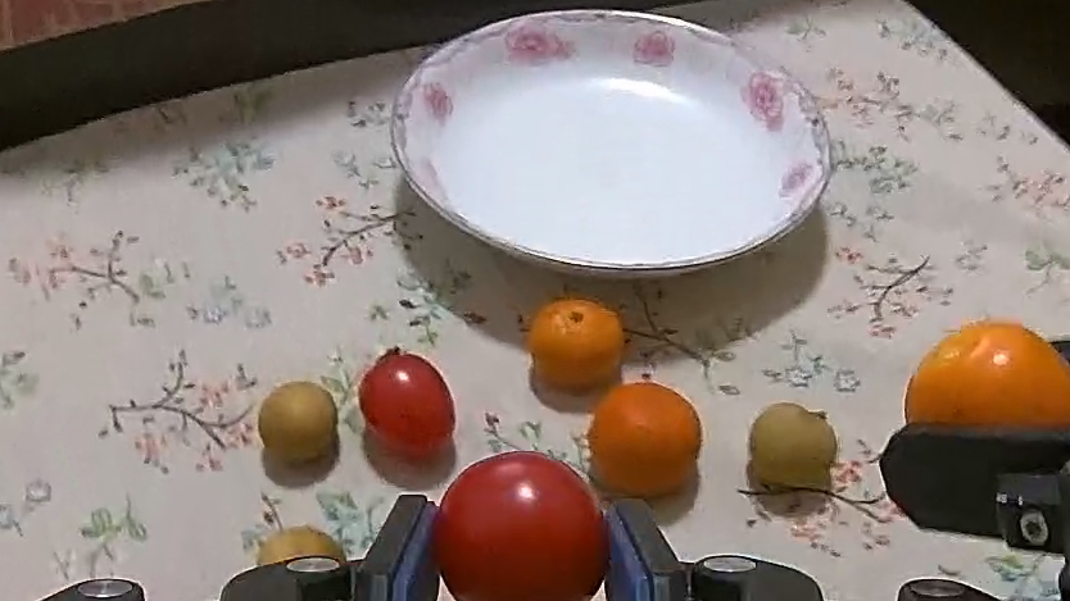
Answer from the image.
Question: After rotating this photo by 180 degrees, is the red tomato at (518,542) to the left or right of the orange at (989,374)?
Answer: right

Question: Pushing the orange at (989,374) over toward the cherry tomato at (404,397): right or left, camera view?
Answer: left

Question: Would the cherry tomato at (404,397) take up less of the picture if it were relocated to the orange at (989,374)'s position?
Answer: no

